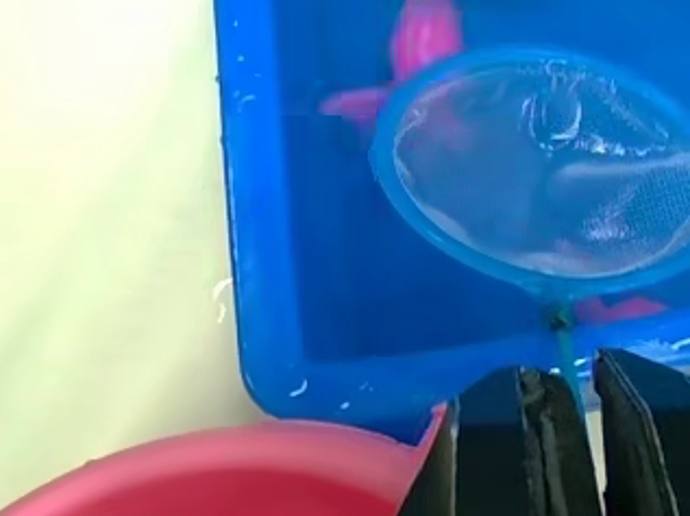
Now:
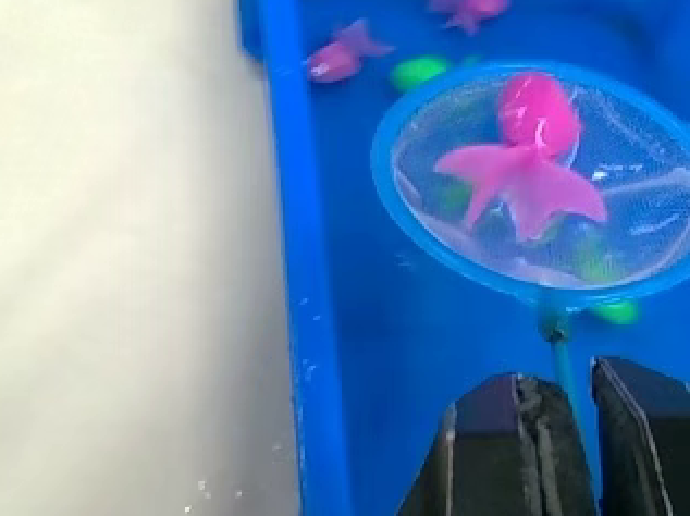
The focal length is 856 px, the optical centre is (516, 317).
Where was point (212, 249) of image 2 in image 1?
out of view
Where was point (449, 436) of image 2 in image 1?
on the gripper
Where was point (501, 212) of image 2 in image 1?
moved
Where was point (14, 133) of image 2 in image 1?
out of view
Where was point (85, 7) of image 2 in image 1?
out of view
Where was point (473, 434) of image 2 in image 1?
on the gripper
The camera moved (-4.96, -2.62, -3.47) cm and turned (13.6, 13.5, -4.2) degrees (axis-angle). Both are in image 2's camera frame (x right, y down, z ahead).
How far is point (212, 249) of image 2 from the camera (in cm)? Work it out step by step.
Same point in image 1: out of view, so can't triangulate
Estimated depth ≈ 29.1 cm
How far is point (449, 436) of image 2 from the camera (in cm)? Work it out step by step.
Same point in image 1: it moves with the camera, so can't triangulate
Estimated depth ≈ 7.3 cm
